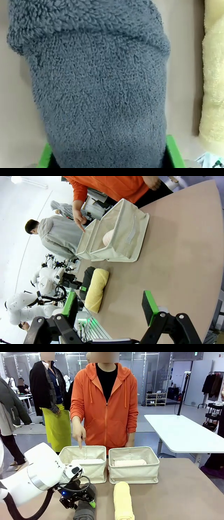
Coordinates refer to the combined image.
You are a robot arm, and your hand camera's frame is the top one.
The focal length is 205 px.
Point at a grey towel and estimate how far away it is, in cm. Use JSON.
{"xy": [96, 73], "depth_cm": 8.3}
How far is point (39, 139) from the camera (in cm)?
15.3
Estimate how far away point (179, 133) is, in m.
0.236
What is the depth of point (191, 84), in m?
0.222
